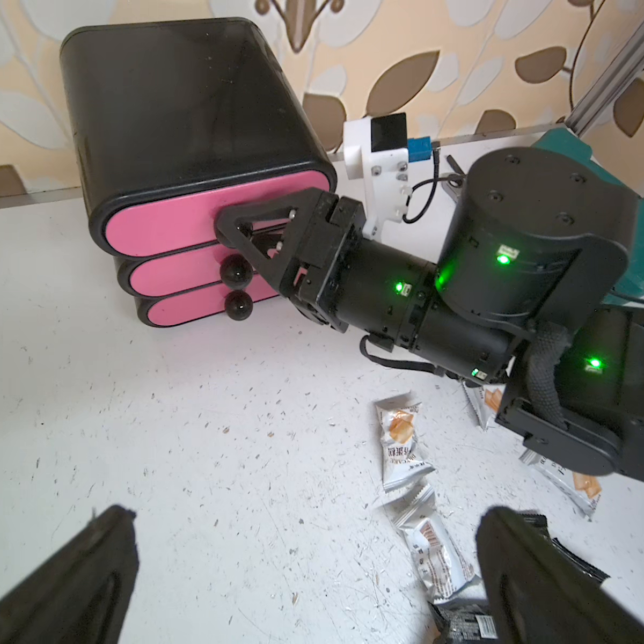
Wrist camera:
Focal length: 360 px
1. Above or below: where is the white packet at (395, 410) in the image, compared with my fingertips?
Above.
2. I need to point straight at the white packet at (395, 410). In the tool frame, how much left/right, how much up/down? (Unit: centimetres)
9.0 cm to the right / 16.3 cm down.
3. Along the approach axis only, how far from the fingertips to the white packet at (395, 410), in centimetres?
23.5 cm.
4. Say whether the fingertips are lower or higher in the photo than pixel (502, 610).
Higher.
